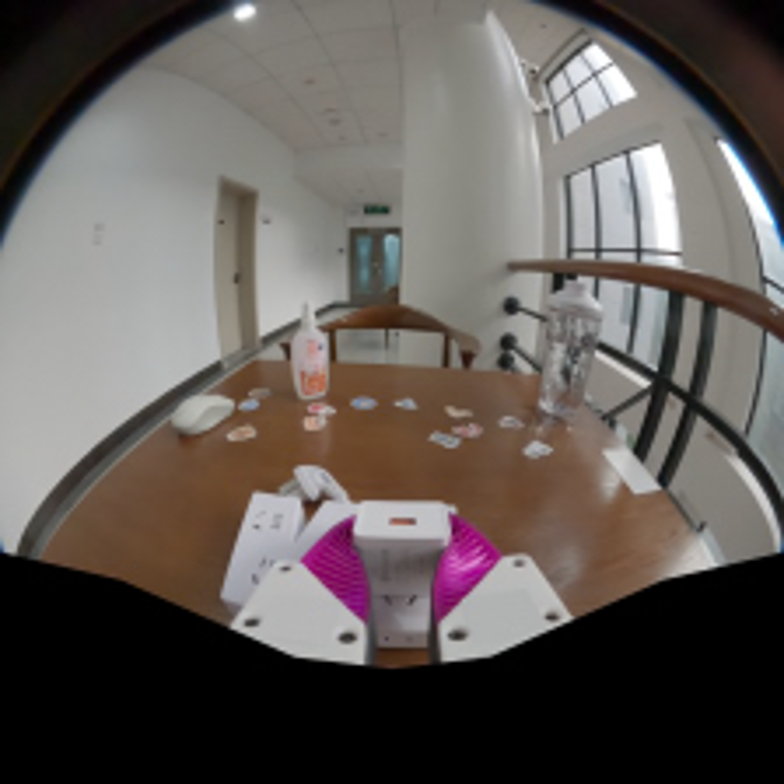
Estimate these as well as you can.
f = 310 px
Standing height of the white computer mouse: 34mm
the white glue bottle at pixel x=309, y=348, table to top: 124mm
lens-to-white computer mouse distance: 348mm
